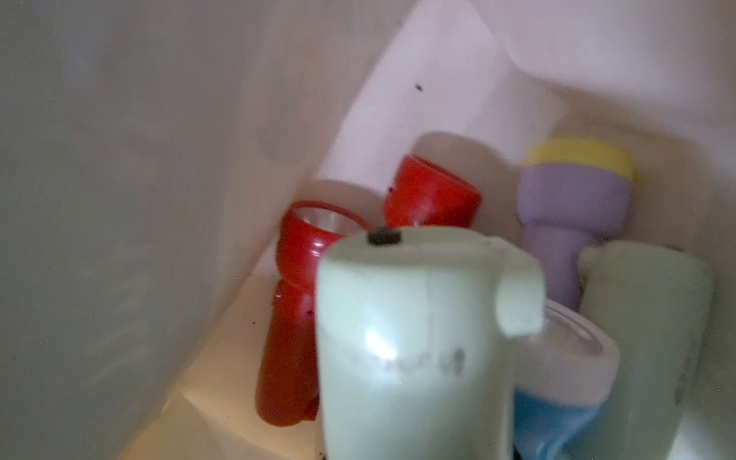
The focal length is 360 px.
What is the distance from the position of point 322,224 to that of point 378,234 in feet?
0.37

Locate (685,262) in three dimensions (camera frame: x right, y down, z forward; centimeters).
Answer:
(10.6, 1.0, 11.0)

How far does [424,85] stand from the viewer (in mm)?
168

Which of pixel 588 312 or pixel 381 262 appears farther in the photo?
pixel 588 312

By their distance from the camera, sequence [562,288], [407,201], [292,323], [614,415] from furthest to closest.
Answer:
[292,323]
[407,201]
[562,288]
[614,415]

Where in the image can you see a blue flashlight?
[546,426]

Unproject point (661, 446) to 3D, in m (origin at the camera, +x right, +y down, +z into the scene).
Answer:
(0.096, 0.066, 0.105)

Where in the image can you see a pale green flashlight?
(417, 381)

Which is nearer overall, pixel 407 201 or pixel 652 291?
pixel 652 291

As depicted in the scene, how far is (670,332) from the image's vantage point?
107 millimetres

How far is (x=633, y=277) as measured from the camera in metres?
0.11

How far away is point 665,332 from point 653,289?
0.045 ft

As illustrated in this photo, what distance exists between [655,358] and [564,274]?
39 mm

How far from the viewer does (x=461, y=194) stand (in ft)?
0.51

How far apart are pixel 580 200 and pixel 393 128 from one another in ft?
0.29

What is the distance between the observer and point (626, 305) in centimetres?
11.1

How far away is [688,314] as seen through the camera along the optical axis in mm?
108

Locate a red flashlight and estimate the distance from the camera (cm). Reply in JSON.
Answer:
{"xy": [289, 324], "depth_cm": 20.3}

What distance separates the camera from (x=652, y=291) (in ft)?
0.36

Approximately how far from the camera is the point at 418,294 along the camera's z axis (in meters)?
0.06
